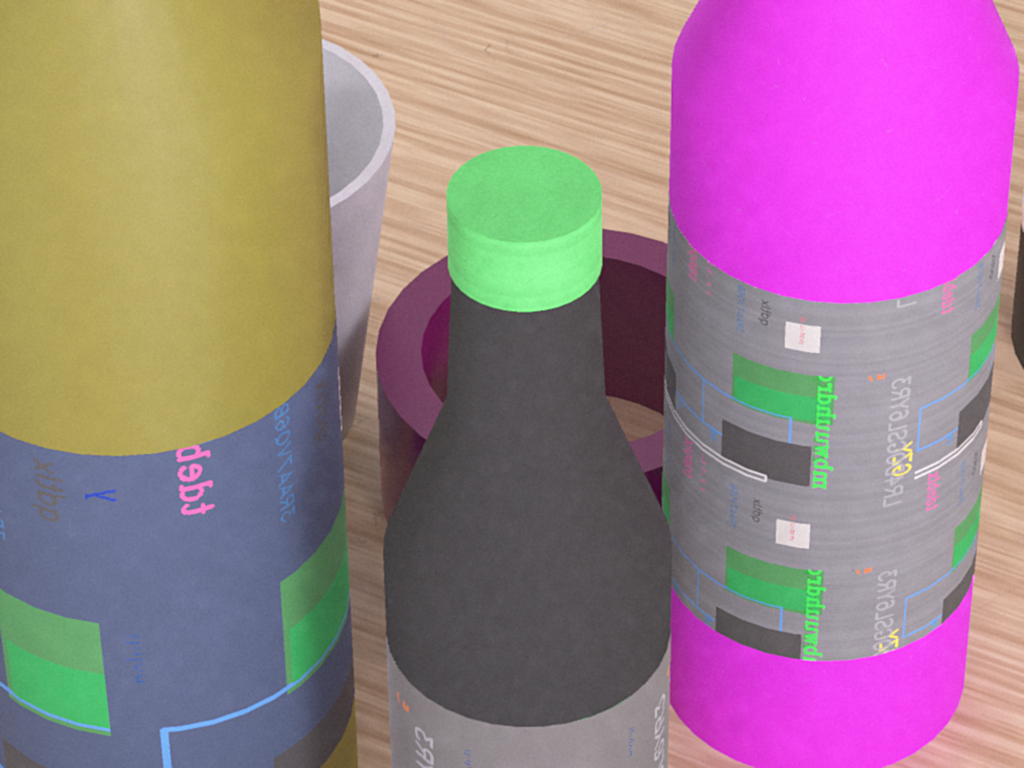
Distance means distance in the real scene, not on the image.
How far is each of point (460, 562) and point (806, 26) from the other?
13.7 cm

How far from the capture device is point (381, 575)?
3.390ft

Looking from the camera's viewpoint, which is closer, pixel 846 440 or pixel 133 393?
pixel 133 393

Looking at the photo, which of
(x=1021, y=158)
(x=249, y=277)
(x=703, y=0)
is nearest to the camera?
(x=249, y=277)

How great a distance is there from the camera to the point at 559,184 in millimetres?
778

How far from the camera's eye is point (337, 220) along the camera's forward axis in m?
1.00

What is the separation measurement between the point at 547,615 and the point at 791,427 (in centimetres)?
11.5

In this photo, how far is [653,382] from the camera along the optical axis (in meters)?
1.07

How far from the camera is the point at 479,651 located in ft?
2.68

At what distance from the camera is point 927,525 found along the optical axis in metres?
0.93

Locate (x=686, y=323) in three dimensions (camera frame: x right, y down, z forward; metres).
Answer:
(0.039, -0.014, 0.912)

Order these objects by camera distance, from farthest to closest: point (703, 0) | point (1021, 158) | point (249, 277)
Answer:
point (1021, 158)
point (703, 0)
point (249, 277)

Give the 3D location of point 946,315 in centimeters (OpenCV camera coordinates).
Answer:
(9.6, -1.5, 89.2)

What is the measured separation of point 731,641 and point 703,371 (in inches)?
3.11

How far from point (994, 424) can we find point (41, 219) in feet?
1.17

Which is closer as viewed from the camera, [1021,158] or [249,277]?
[249,277]

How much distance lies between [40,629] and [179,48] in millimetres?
155

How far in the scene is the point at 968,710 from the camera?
3.266 feet

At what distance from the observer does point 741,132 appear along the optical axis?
86.2cm

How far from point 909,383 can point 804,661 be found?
0.286 feet

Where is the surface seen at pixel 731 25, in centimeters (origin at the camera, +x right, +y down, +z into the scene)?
(4.7, -7.6, 86.2)

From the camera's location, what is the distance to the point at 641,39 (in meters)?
1.21
